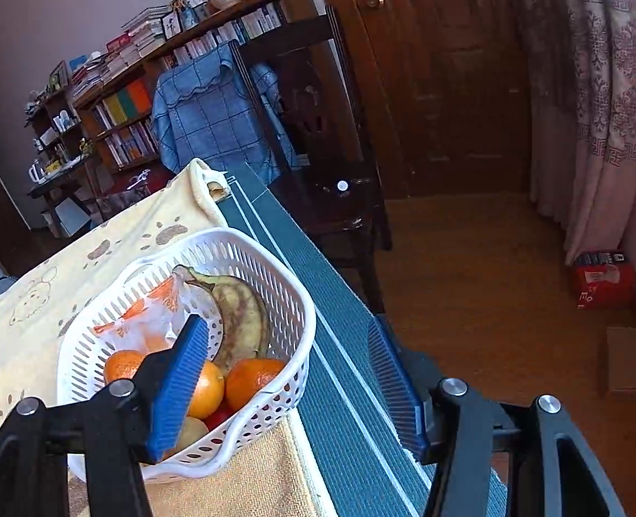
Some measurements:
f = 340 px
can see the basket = yes
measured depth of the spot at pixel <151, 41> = 119.3 centimeters
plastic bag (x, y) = <155, 316>
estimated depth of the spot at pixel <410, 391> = 8.1 centimeters
